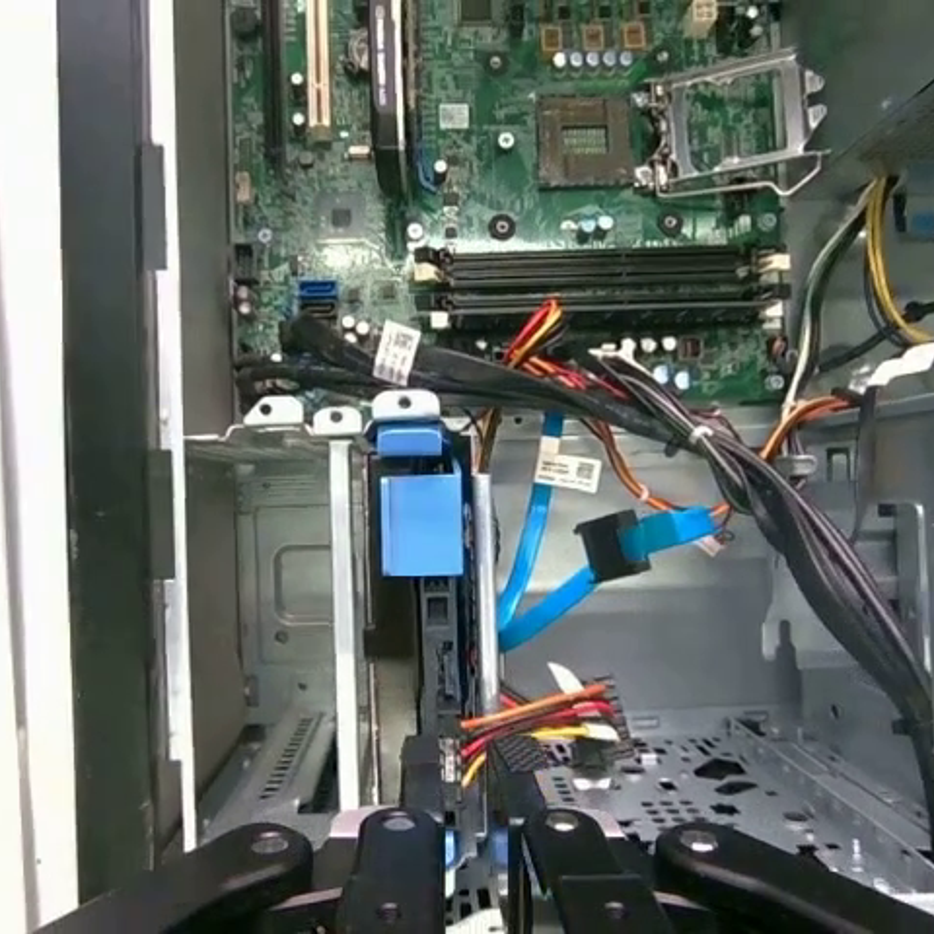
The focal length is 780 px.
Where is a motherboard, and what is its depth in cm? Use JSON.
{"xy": [458, 164], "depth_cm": 34.4}
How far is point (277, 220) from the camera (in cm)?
34.3
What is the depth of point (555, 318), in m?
0.277
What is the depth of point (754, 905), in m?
0.098
